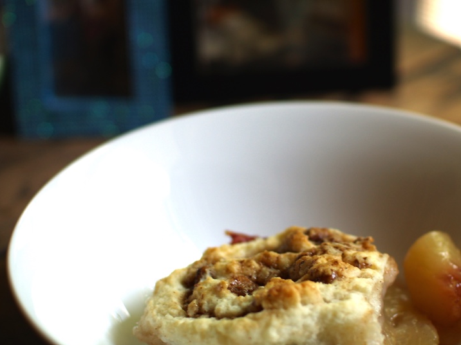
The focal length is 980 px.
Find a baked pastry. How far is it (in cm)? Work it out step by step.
Location: (272, 317)
Endpoints: (140, 338), (393, 279)
Apparent size = √((393 − 140)² + (338 − 279)²) = 260 px
True size ≈ 7.0 cm
Distance from the camera = focal length × true size ÷ apparent size = 980 × 7.0 ÷ 260 = 26.4 cm
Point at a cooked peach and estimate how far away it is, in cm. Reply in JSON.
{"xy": [444, 286], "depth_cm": 29.4}
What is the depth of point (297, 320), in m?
0.257
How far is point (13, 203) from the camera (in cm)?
40.1
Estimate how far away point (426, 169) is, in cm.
33.3
